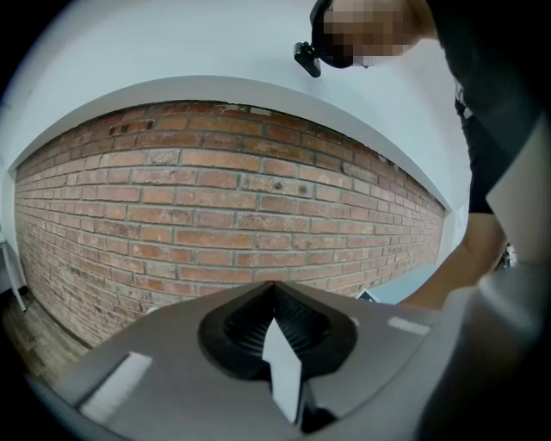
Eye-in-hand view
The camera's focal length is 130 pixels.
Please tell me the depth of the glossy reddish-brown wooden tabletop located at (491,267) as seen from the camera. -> glossy reddish-brown wooden tabletop not visible
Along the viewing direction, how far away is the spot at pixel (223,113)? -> 0.321 meters
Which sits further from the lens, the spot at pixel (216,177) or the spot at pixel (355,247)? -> the spot at pixel (355,247)
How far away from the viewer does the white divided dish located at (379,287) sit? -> no white divided dish visible
